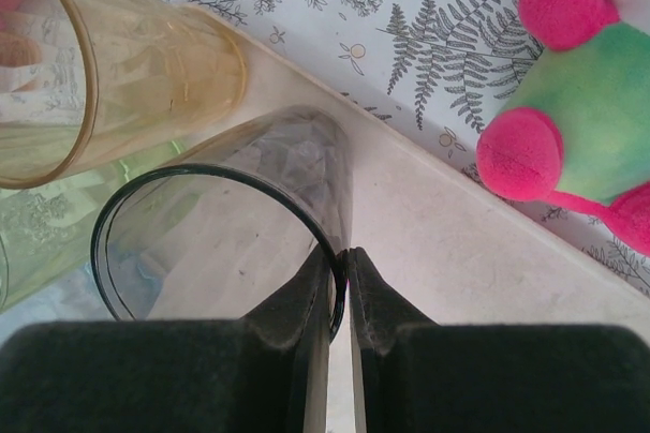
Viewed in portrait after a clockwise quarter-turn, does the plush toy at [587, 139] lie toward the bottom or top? bottom
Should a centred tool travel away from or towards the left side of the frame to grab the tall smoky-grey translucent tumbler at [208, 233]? towards
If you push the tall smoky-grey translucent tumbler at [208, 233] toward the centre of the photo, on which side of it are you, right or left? left
